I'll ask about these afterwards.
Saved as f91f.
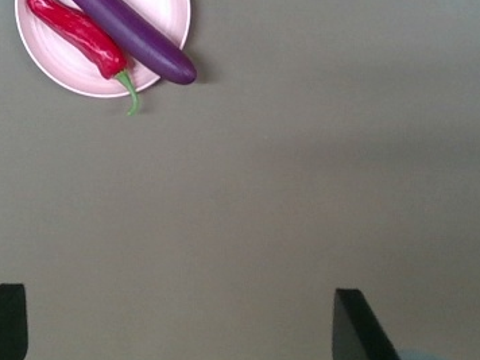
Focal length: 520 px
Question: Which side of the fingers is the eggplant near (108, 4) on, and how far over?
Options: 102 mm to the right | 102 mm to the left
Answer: 102 mm to the left

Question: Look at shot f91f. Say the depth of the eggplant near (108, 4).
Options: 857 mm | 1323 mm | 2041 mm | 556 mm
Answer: 556 mm

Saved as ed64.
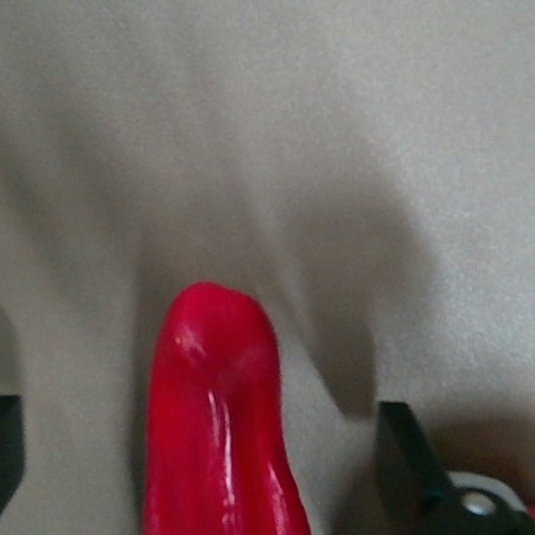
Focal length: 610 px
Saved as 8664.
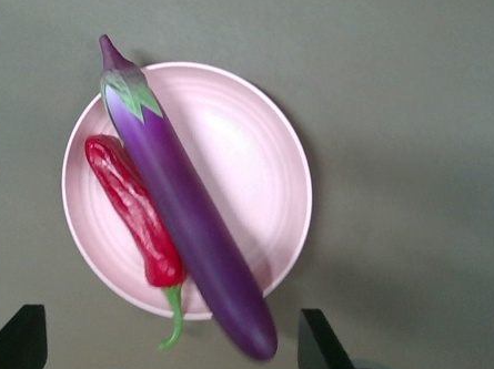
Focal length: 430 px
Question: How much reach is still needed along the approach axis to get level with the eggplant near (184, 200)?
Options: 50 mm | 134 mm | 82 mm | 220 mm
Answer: 134 mm

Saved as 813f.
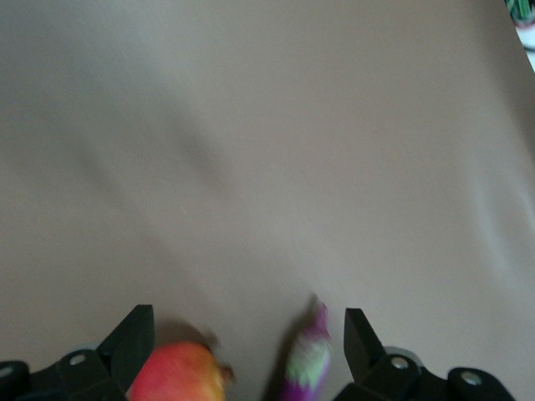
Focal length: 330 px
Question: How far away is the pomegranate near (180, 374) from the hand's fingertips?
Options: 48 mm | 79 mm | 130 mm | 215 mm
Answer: 130 mm

